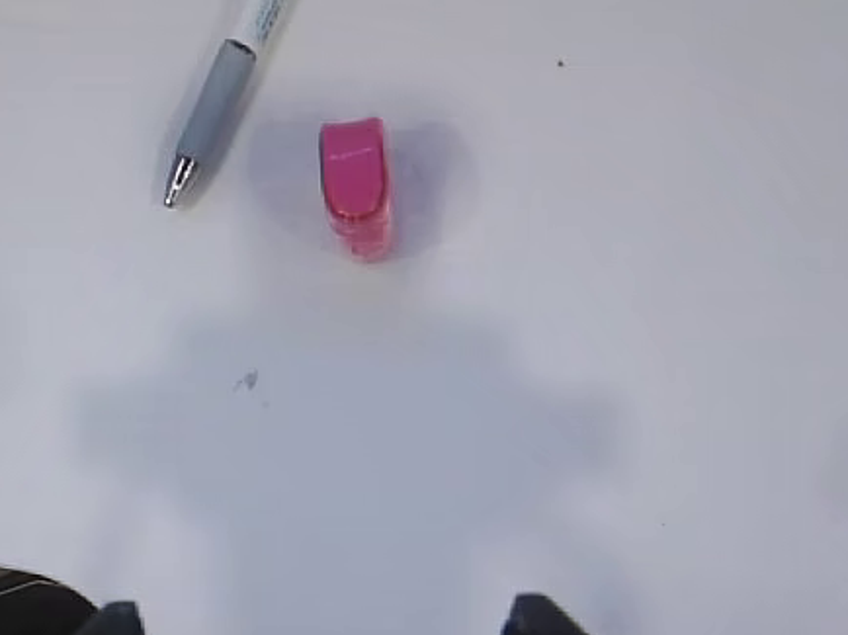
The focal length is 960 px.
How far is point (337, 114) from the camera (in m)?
0.311
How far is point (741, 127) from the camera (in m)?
0.292
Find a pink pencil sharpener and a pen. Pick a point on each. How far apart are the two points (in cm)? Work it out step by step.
Pink pencil sharpener: pixel (352, 147), depth ≈ 27.6 cm
Pen: pixel (213, 110), depth ≈ 30.7 cm
Offset across the image ≈ 4.8 cm
Depth offset = 30.7 - 27.6 = 3.1 cm
Straight-line distance = √(offset across the image² + depth offset²) = √(4.8² + 3.1²) = 5.7 cm
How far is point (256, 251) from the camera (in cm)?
31.1
